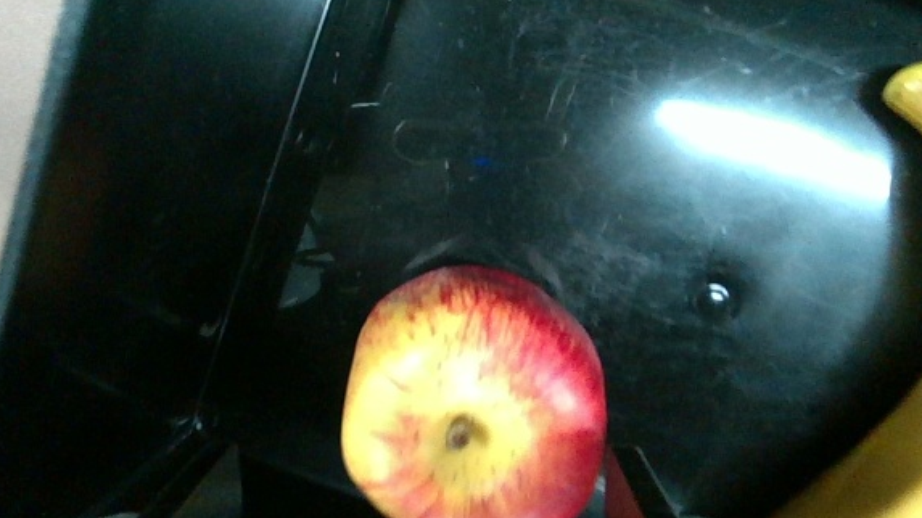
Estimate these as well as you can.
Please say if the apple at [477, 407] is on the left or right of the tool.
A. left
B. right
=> B.
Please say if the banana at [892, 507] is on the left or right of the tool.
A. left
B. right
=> B.
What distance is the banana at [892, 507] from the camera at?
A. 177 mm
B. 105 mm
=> A.
